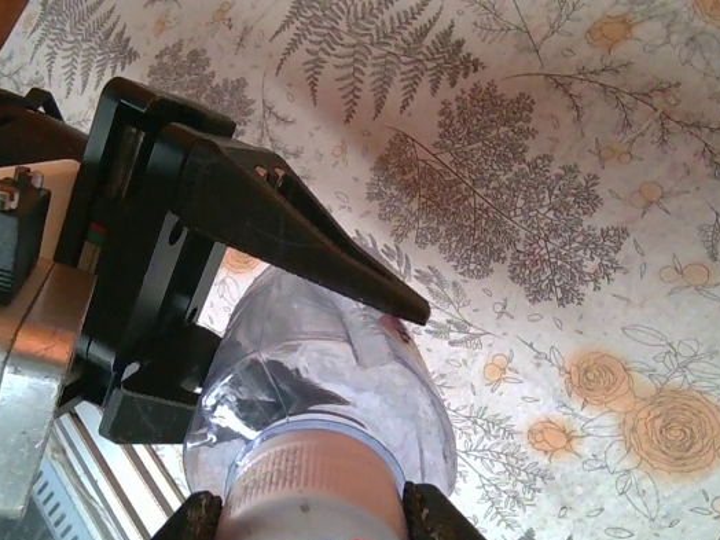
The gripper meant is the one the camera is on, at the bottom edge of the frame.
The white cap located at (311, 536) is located 0.6 inches from the end effector's fingertips.
